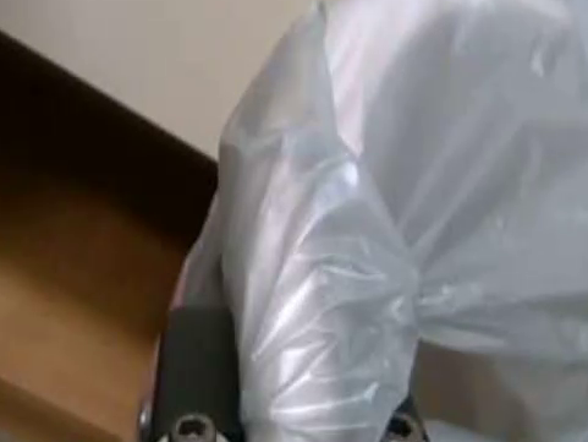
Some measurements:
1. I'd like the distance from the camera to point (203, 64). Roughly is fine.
29 centimetres
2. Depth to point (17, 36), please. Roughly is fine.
28 centimetres
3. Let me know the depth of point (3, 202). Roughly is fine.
50 centimetres
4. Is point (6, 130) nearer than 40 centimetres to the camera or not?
nope
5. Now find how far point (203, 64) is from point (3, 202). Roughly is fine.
31 centimetres
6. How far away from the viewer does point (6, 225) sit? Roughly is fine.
49 centimetres
